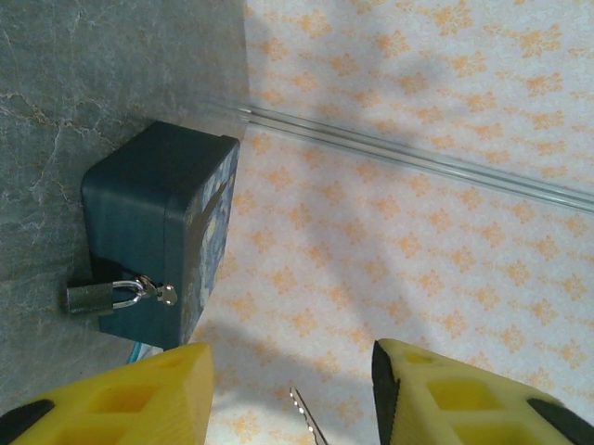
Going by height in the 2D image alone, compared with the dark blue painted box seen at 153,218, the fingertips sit lower.
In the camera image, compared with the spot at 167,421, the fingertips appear higher.
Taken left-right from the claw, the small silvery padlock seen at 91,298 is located 145 mm left.
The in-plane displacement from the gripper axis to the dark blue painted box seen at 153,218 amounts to 95 mm left and 30 mm down.
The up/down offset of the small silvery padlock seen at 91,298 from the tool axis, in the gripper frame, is 86 mm down.
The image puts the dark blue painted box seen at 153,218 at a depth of 241 mm.
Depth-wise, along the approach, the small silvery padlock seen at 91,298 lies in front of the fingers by 135 mm.
